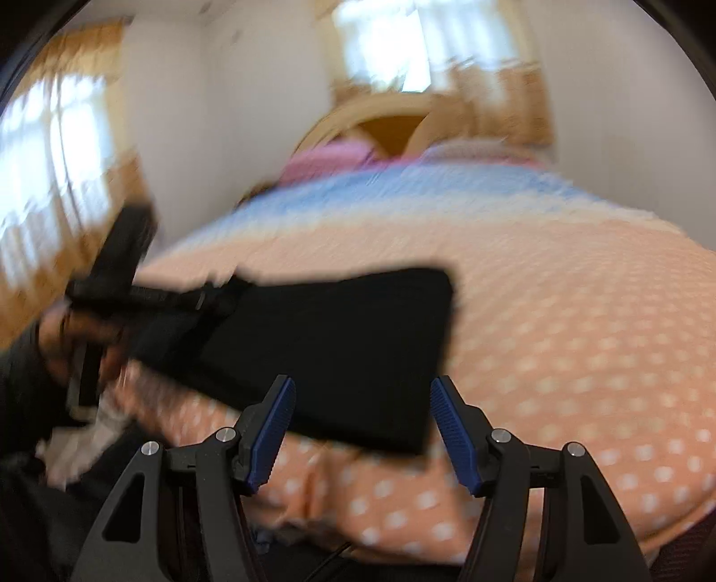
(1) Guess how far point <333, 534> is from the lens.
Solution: ~102 mm
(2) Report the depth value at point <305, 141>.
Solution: ~1806 mm
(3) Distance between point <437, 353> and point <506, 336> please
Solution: ~49 mm
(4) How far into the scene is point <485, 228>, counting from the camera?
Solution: ~324 mm
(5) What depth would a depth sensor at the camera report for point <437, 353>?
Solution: ~156 mm
